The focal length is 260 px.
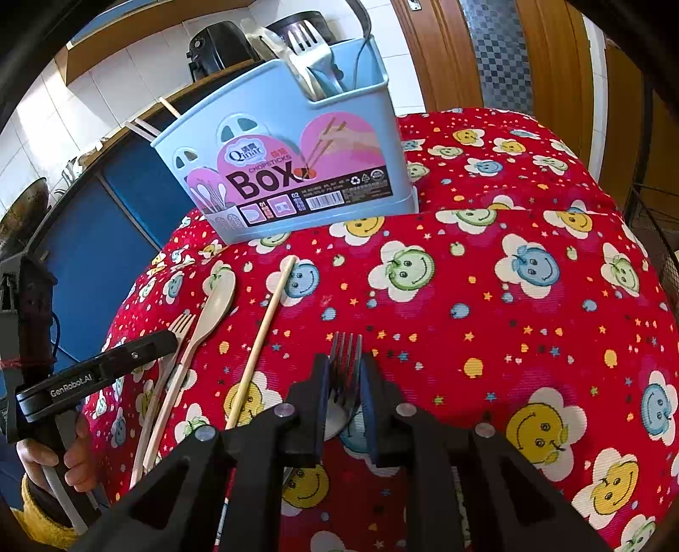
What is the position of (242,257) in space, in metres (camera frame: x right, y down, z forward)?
(-0.078, -0.030, 0.198)

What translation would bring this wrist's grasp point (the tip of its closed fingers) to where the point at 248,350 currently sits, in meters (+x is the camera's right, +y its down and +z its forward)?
(-0.058, -0.002, 0.022)

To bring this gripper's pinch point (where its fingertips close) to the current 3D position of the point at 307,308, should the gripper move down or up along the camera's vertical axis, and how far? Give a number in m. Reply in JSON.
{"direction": "up", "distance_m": 0.028}

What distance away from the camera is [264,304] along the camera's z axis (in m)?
0.169

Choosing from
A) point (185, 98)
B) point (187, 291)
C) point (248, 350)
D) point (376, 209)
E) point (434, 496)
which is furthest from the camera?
point (185, 98)

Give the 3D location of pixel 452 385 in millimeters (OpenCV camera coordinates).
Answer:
(48, 39, 100)

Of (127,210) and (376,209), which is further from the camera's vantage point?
(127,210)

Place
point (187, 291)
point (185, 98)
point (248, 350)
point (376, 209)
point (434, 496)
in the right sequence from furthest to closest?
1. point (185, 98)
2. point (187, 291)
3. point (376, 209)
4. point (248, 350)
5. point (434, 496)

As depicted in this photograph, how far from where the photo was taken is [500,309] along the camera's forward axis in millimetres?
110

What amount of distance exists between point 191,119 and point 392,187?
0.497ft

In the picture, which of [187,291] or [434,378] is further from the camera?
[187,291]

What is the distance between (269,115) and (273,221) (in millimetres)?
89

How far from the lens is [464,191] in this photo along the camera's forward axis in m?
0.187

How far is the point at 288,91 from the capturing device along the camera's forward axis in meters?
0.113

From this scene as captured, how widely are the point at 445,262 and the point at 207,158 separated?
178mm

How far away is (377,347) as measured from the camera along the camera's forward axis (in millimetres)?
127

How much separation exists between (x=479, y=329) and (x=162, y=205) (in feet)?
2.299

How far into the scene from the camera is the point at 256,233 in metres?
0.215

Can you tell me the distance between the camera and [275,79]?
106 millimetres

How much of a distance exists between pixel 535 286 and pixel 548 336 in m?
0.028

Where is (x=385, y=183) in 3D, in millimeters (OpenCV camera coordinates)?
(30, -75, 162)

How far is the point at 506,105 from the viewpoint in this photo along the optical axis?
29.96 inches

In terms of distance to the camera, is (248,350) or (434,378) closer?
(434,378)

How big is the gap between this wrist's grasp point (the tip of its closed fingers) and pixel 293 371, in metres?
0.028

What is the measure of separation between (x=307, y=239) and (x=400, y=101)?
4.358ft

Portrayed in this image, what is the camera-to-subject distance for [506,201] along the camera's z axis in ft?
0.511

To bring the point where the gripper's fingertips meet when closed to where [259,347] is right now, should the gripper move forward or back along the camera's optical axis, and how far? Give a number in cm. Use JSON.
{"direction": "forward", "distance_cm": 1.9}
